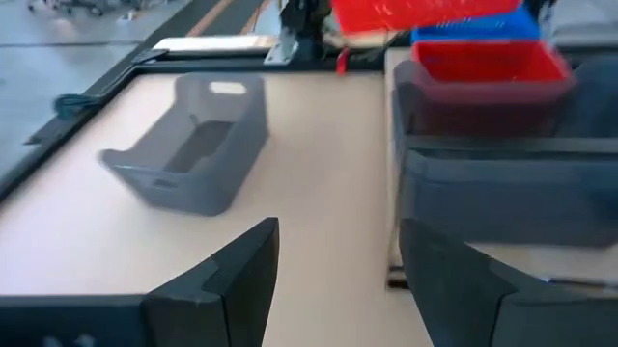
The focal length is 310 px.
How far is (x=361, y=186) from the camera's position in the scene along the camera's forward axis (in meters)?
0.38

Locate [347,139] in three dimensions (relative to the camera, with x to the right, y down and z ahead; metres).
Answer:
(0.050, -0.053, 0.444)

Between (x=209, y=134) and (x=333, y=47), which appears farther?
(x=333, y=47)

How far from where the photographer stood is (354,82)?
54.8 cm

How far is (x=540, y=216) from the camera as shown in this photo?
222 mm

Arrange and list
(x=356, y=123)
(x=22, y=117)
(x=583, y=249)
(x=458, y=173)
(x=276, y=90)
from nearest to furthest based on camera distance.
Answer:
1. (x=458, y=173)
2. (x=583, y=249)
3. (x=356, y=123)
4. (x=276, y=90)
5. (x=22, y=117)

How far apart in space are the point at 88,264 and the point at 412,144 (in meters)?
0.35

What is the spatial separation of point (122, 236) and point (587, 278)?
0.45 m

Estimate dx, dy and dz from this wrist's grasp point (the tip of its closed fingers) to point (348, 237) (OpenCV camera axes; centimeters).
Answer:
(2.8, 4.6, 22.3)

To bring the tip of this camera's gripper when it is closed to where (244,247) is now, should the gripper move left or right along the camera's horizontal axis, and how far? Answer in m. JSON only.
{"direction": "left", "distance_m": 0.027}

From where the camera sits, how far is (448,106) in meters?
0.31

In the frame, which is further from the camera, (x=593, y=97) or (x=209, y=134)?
(x=209, y=134)

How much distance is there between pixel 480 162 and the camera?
0.19m

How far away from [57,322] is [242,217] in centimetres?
33.3

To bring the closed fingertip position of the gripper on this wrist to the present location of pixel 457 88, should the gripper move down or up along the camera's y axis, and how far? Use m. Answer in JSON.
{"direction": "up", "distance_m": 0.104}

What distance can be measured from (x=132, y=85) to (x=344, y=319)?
59.3 centimetres

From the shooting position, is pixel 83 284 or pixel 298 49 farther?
pixel 298 49

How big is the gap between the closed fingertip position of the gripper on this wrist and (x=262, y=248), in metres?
0.04

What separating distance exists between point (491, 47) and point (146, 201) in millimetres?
470

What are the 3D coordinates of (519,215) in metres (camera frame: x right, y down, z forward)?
(0.150, 0.028, 0.224)

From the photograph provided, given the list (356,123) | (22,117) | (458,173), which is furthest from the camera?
(22,117)

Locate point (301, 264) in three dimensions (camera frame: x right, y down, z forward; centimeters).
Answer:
(-1.0, 8.9, 31.6)

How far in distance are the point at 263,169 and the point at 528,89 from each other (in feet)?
1.00

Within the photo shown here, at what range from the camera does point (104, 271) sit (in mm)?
329

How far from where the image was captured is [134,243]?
1.152 feet

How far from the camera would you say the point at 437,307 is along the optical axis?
3.13 inches

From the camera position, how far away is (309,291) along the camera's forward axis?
0.30 metres
